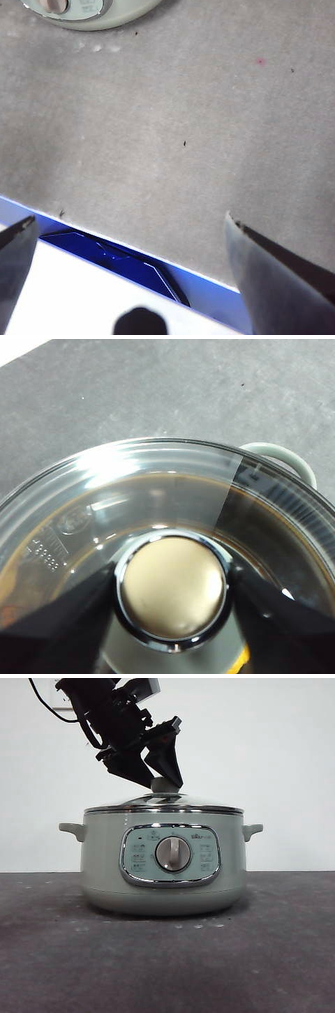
Lateral offset direction of the pot at (91,6) relative to the TCP: left or right?
Answer: left
Question for the scene: gripper goes 40 cm ahead in its facing direction — is the pot at (91,6) still beyond it? Write 1 for yes and 0 for no.
Answer: 0
